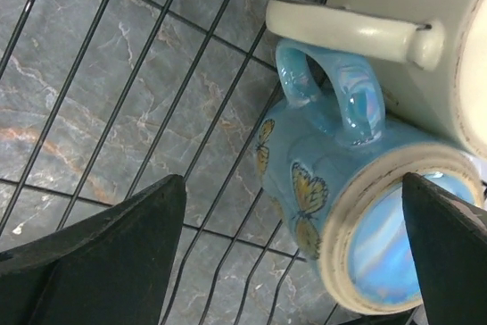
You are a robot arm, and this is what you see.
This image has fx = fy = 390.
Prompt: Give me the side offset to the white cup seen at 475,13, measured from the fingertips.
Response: 68 mm right

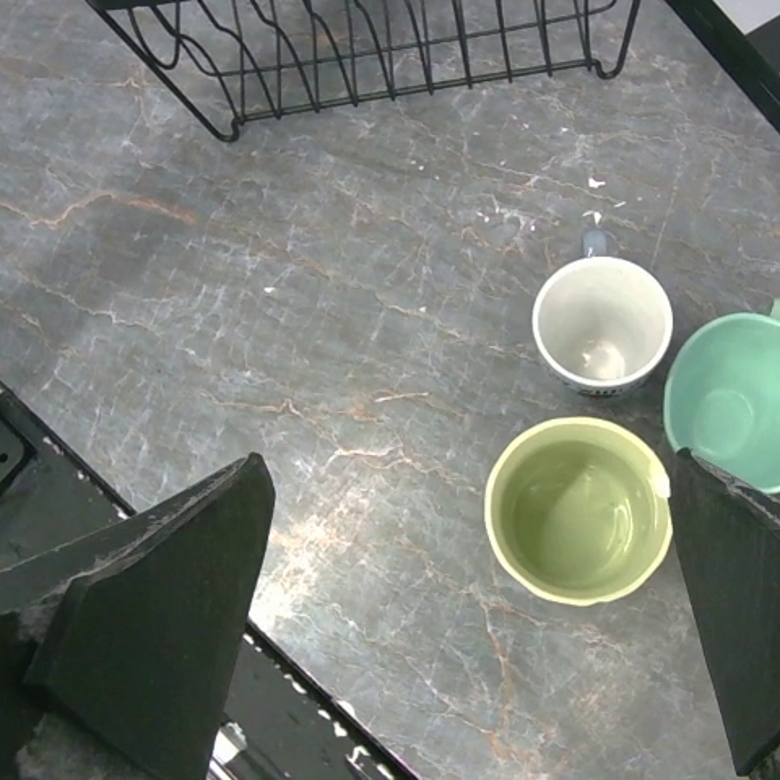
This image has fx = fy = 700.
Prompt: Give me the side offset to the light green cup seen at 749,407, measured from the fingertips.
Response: 162 mm right

